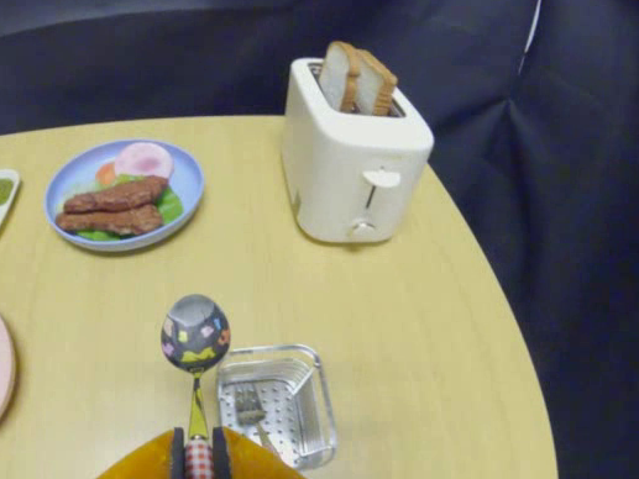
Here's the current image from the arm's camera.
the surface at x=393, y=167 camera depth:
38 centimeters
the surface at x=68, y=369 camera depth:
31 centimeters
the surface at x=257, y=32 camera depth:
64 centimeters
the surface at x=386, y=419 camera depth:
34 centimeters
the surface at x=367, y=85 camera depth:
41 centimeters
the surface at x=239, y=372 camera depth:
30 centimeters
